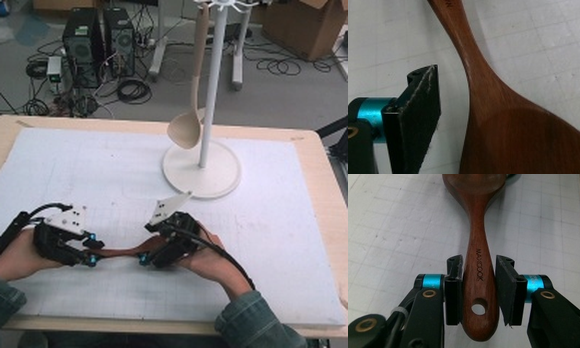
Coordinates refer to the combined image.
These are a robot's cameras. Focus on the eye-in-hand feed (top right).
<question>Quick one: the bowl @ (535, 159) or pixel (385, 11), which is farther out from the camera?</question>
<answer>pixel (385, 11)</answer>
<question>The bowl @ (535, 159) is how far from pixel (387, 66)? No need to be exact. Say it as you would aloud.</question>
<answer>thirteen centimetres</answer>
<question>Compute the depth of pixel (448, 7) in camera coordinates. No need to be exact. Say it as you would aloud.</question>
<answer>fourteen centimetres</answer>
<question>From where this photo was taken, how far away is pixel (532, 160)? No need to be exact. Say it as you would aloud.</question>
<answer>nine centimetres</answer>
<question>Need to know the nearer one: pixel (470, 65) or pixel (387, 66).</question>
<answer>pixel (470, 65)</answer>
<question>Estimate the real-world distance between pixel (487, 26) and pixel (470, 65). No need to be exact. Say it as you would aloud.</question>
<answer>six centimetres</answer>
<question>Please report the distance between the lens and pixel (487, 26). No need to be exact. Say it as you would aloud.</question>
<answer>eighteen centimetres</answer>
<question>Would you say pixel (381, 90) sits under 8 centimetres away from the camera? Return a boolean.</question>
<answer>false</answer>
